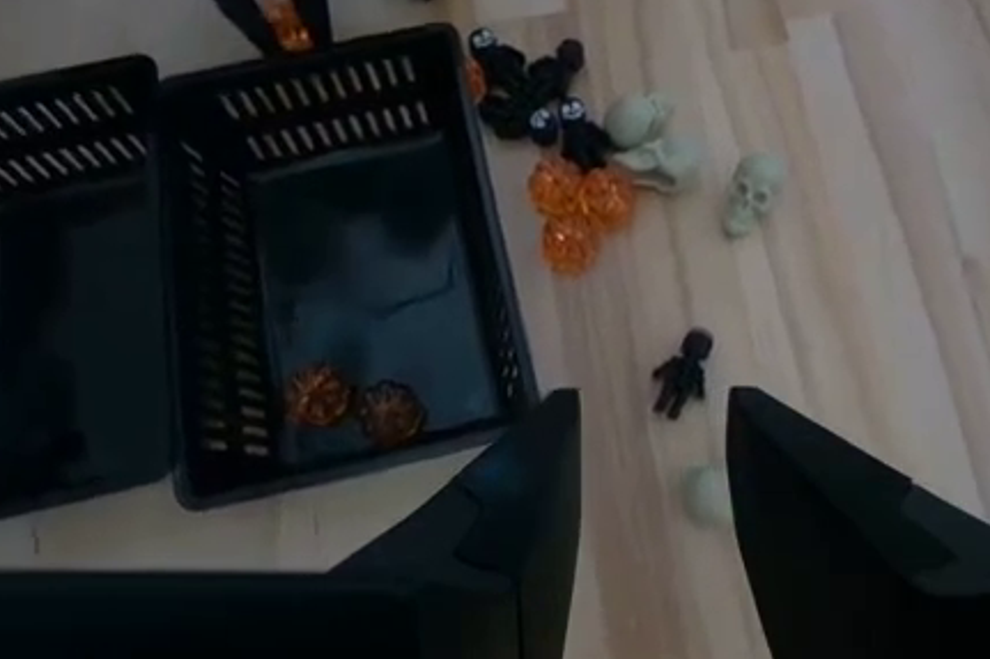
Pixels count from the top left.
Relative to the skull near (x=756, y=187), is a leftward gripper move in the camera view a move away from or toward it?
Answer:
away from
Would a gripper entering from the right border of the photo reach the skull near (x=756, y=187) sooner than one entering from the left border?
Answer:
yes
